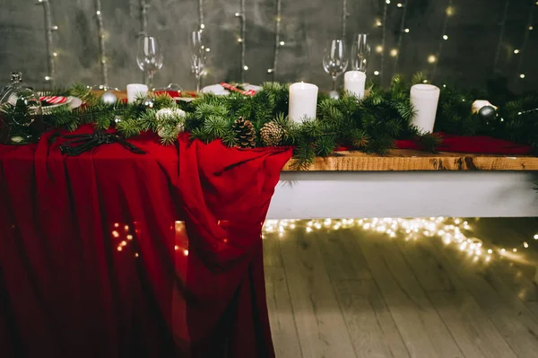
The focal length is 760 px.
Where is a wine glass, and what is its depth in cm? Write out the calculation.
Pixel: (197, 56)
Edges: (196, 31), (198, 91)
Size in the image = sqrt((198 - 196)**2 + (91 - 31)**2) = 60 px
Real size ~ 21.5 cm
Distance = focal length * real size / size in the image = 760 * 21.5 / 60 = 272.3 cm
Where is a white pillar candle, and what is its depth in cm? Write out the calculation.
Pixel: (424, 106)
Edges: (424, 131), (425, 84)
Size in the image = sqrt((425 - 424)**2 + (131 - 84)**2) = 47 px
Real size ~ 14.6 cm
Distance = focal length * real size / size in the image = 760 * 14.6 / 47 = 236.1 cm
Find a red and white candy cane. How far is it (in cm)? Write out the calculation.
Pixel: (238, 90)
Edges: (221, 84), (254, 94)
Size in the image = sqrt((254 - 221)**2 + (94 - 84)**2) = 34 px
Real size ~ 12.2 cm
Distance = focal length * real size / size in the image = 760 * 12.2 / 34 = 272.7 cm
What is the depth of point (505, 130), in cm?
242.4
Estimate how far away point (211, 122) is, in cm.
227.6
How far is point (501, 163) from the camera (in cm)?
231.2
